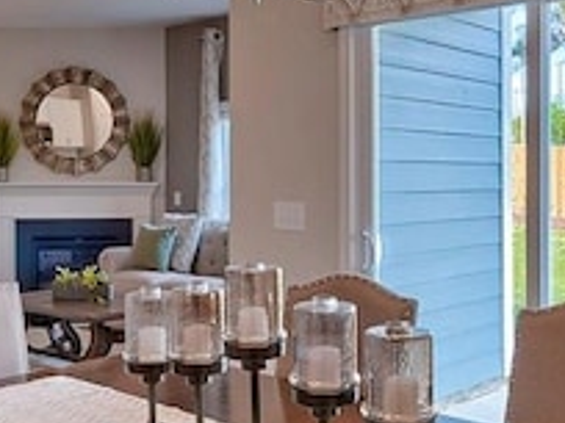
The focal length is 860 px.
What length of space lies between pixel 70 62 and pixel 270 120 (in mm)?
4726

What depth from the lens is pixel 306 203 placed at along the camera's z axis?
3376mm

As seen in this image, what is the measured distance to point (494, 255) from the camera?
3068 mm

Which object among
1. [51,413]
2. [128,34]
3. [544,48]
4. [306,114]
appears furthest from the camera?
[128,34]

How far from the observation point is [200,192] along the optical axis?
729 cm

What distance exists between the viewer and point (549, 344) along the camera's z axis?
1.86 m

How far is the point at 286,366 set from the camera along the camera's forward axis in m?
2.36

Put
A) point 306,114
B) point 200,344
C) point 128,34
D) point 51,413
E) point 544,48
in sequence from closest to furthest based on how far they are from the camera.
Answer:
point 200,344, point 51,413, point 544,48, point 306,114, point 128,34

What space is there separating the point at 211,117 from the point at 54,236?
1834 mm

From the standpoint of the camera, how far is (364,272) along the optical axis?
3196 mm

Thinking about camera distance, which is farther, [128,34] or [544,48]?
[128,34]

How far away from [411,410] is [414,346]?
9cm

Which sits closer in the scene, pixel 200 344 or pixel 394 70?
pixel 200 344

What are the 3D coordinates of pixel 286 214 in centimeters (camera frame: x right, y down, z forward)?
(2, 1, 344)

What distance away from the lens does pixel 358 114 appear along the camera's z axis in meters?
3.19

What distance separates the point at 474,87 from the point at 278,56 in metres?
0.82

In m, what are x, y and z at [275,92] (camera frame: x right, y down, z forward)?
(-0.03, -0.49, 3.49)

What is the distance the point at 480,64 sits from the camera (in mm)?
3077

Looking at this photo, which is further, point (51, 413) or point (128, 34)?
point (128, 34)

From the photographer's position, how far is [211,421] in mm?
1829

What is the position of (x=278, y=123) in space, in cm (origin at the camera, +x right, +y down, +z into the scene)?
(-2, -36, 348)

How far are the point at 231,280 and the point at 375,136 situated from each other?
1696mm

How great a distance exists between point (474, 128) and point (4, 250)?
17.7 ft
